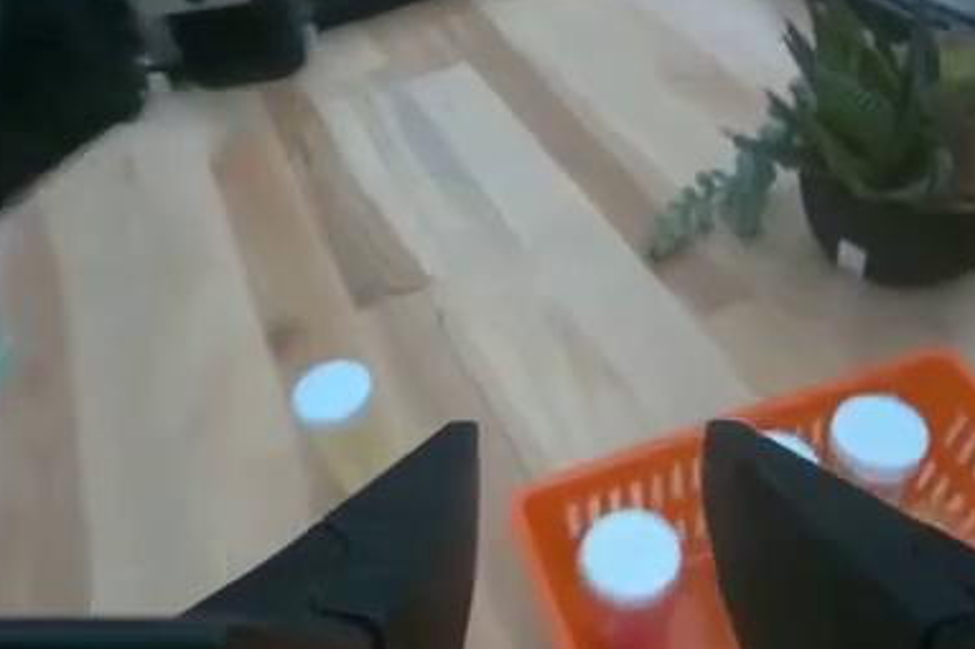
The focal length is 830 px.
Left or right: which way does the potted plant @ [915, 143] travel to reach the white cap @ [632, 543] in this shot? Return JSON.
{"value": "left"}
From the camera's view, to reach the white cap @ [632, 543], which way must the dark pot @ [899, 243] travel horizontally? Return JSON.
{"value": "left"}
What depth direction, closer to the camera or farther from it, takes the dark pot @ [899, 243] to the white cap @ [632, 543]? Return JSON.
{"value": "closer"}
